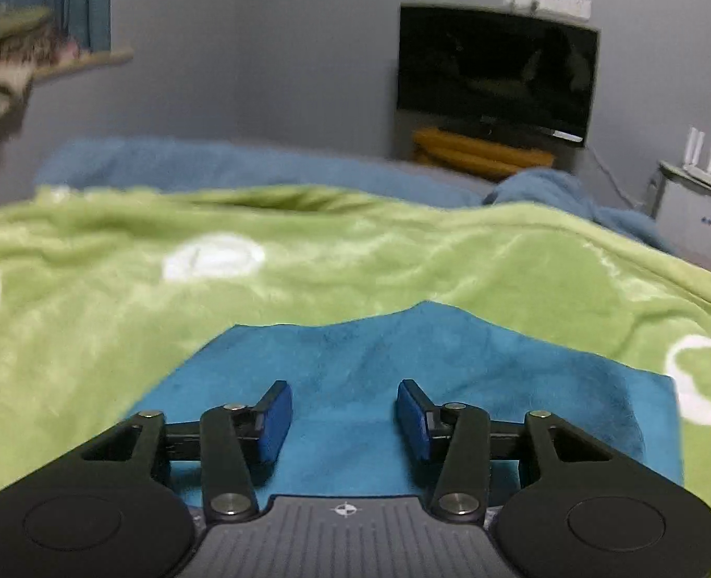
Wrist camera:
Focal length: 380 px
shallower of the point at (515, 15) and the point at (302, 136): the point at (515, 15)
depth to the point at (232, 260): 29.7 cm
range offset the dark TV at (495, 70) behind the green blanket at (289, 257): 89.4 cm
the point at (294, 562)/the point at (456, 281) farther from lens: the point at (456, 281)
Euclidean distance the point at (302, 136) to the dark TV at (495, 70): 113.7 cm
